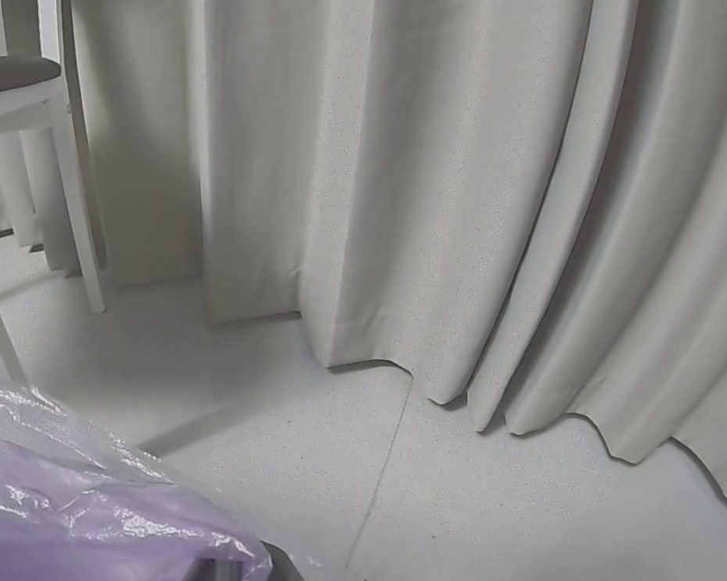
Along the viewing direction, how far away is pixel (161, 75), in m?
0.528
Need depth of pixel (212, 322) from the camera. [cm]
63.2
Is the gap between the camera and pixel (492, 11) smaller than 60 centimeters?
yep
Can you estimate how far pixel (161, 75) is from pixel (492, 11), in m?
0.458
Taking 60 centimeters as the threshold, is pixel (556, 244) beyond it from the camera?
nope
